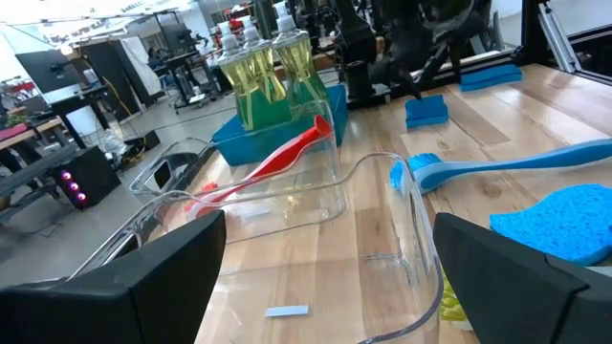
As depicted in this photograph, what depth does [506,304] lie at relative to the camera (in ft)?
0.24

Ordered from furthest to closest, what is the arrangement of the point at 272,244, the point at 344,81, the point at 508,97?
the point at 344,81 → the point at 508,97 → the point at 272,244

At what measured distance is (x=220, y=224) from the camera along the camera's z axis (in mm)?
100

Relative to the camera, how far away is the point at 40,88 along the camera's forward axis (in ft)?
11.46

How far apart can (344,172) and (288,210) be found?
0.11 metres

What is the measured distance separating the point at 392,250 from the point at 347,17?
526 millimetres

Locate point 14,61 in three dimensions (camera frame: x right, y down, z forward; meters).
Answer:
(-3.181, -1.231, 3.327)

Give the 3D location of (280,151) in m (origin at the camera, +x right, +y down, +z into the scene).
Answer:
(-0.033, -0.028, 0.366)

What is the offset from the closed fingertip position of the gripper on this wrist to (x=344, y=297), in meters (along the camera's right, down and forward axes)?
(0.023, 0.092, 0.170)

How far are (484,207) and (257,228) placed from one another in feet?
0.90

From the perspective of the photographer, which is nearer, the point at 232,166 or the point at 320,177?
the point at 320,177

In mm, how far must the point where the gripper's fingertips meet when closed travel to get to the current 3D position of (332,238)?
254

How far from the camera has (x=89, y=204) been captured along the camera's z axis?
3.50 meters

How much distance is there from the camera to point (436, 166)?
37.4cm

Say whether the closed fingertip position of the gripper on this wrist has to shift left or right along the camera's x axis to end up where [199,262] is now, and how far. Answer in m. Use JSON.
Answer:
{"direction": "left", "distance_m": 0.040}

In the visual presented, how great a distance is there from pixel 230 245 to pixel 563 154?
40.0cm

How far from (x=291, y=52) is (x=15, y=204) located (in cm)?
439.7

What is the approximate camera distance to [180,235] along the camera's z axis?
83 millimetres

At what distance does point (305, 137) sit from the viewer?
13.65 inches

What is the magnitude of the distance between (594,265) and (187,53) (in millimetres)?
5484

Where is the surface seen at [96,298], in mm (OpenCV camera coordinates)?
(-35, 20, 50)

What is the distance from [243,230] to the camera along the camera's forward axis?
420 mm

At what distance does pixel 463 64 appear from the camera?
28.92 inches

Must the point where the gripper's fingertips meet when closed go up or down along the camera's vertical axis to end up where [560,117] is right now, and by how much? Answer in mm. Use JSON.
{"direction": "up", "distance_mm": 103}

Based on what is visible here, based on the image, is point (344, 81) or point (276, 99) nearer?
point (276, 99)

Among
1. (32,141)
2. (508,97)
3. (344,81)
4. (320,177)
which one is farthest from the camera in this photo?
(32,141)

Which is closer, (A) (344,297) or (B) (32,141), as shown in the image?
(A) (344,297)
